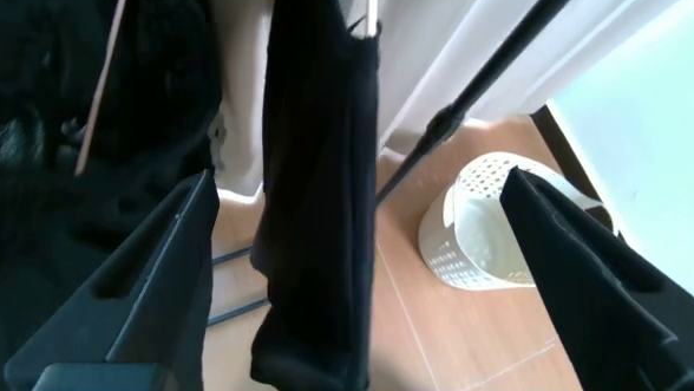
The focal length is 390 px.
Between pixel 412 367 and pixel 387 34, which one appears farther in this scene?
pixel 412 367

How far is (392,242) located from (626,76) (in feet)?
2.960

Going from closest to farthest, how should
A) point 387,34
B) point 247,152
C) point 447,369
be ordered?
point 387,34 < point 247,152 < point 447,369

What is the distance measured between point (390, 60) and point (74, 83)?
67.2cm

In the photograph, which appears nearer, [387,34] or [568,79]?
[387,34]

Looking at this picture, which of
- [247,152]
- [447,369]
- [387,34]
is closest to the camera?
[387,34]

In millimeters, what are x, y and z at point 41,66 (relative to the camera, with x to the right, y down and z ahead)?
(-161, -68, 194)

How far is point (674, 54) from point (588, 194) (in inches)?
20.49

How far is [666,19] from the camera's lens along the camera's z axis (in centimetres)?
109.2

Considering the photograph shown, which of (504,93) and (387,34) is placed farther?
(504,93)

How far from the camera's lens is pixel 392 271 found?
49.23 inches

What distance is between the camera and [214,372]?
1029mm

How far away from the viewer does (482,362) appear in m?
1.194

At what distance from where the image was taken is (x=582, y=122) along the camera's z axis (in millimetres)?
1399

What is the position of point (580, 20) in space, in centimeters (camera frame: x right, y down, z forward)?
(57.7, -43.4, 96.0)

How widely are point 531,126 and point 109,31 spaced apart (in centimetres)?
163.8

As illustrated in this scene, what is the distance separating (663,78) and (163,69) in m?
1.381

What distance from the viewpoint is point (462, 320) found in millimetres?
1232

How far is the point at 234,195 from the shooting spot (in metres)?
1.216

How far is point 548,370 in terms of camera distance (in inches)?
48.20

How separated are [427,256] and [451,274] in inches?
3.79

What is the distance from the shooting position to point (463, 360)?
1183mm

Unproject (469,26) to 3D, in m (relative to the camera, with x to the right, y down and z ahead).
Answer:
(0.232, -0.323, 0.735)
